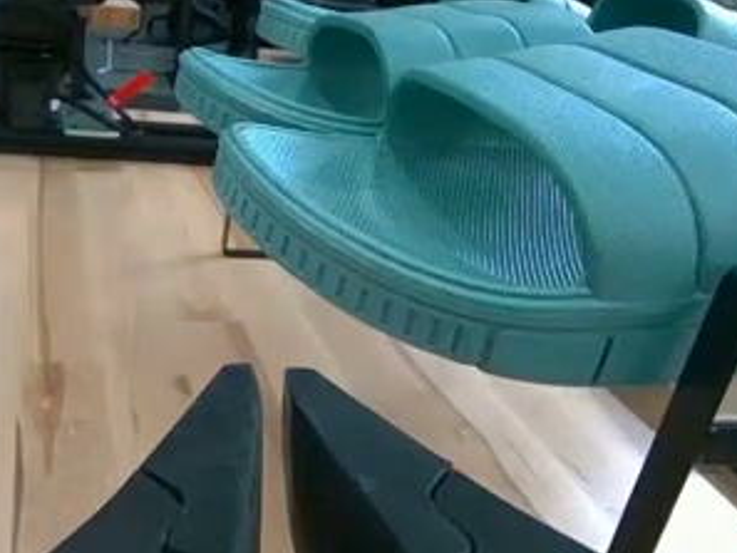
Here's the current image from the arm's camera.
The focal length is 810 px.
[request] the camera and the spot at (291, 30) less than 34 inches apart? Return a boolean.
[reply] True
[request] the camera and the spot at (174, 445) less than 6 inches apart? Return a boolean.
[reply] True
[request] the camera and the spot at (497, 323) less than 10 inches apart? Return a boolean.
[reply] True
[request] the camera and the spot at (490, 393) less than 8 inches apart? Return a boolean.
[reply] False
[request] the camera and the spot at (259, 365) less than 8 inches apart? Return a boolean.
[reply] False
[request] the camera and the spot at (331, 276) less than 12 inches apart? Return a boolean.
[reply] True
